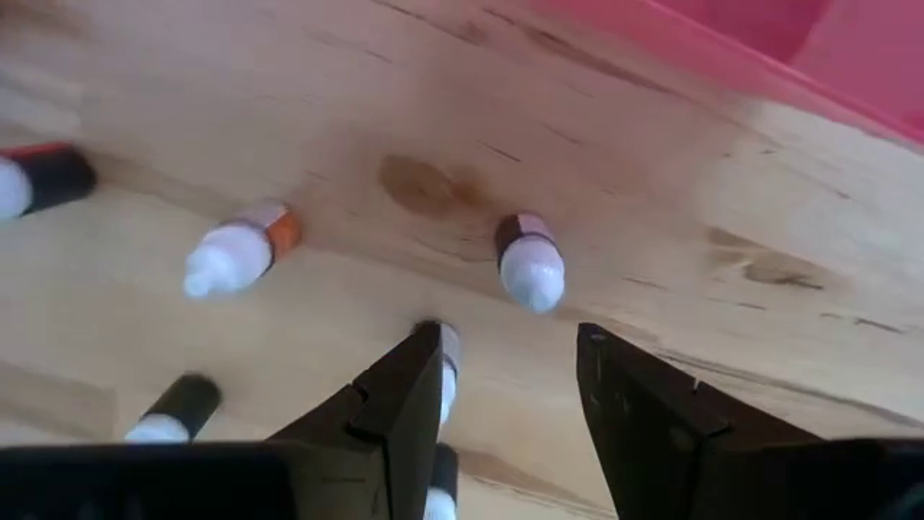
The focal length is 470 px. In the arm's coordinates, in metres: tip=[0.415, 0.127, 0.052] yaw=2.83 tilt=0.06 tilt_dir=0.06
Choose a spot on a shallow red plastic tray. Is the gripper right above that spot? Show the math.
Shallow red plastic tray: at (823, 55)
Going straight down, the gripper lands at: (511, 305)
Error right in the picture ≈ 0.091 m
Error up in the picture ≈ 0.064 m
Picture right, in the arm's axes = (cos(yaw), sin(yaw)) = (cos(2.83), sin(2.83)) = (-0.952, 0.307)
Picture up, in the arm's axes = (-sin(yaw), cos(yaw)) = (-0.307, -0.952)
Move = error right × picture right + error up × picture up = 0.091 × (-0.952, 0.307) + 0.064 × (-0.307, -0.952) = (-0.106, -0.033) m
Target = tip + move = (0.415, 0.127) + (-0.106, -0.033) = (0.309, 0.094) m
Distance to move = √((-0.106)² + (-0.033)²) = 0.111 m
Lined up (within 0.02 m)? 0.111 ≥ 0.02, so no
